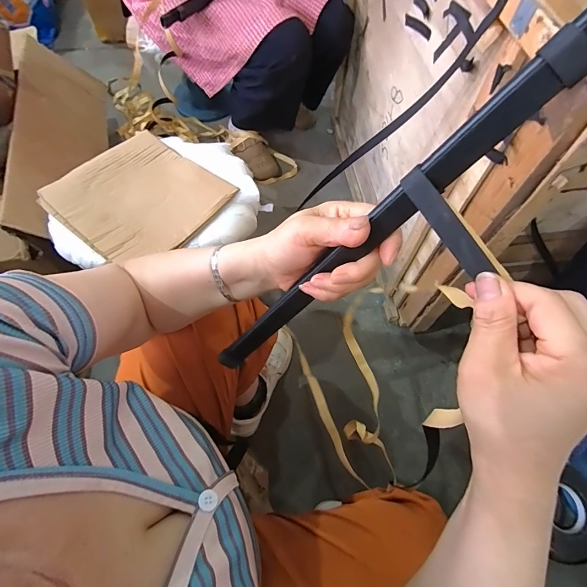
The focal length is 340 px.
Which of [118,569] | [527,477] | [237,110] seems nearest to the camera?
[527,477]

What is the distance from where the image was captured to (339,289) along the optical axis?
260mm

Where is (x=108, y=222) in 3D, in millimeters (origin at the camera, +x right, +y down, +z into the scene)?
(-330, -126, 604)

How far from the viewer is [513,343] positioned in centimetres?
18.1

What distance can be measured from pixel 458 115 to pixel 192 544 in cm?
58.0

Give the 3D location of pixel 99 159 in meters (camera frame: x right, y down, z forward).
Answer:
(-0.380, -0.261, 0.661)

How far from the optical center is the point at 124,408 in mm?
258

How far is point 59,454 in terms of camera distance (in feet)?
0.670

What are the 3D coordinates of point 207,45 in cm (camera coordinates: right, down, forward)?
(-19.5, -56.5, 77.0)

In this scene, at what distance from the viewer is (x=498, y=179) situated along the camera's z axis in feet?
1.445

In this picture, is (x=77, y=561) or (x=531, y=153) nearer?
(x=77, y=561)

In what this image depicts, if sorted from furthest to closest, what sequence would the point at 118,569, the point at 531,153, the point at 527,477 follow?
the point at 531,153
the point at 118,569
the point at 527,477

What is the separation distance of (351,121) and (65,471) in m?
1.066

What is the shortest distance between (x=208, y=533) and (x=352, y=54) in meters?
1.125

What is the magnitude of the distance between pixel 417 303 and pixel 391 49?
533 mm

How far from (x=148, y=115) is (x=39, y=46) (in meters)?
0.311

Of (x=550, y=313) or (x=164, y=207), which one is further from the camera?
(x=164, y=207)

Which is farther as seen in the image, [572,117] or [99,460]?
[572,117]

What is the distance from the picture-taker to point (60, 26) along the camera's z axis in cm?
146.2

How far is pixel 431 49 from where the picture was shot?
54.6 cm

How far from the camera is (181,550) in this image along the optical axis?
0.753ft

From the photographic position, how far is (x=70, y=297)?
0.826 feet

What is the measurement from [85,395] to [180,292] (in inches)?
5.19
